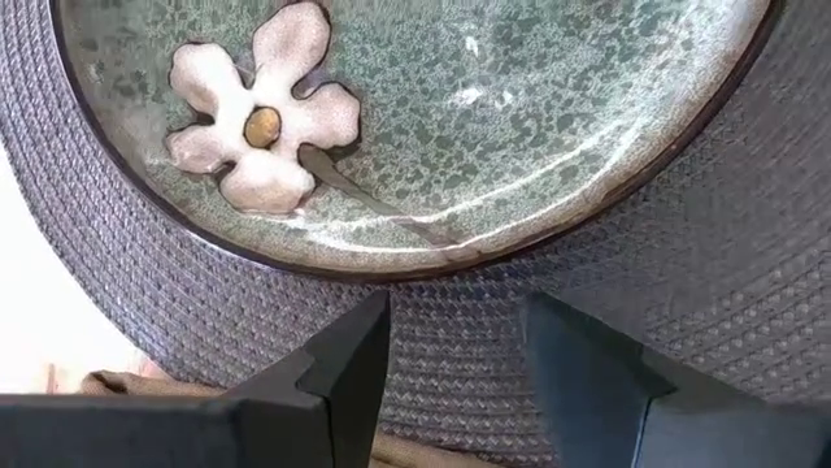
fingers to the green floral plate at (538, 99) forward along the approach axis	0.038 m.
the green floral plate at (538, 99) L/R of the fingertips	Right.
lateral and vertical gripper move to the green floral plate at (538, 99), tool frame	0.026 m to the right; 0.052 m up.
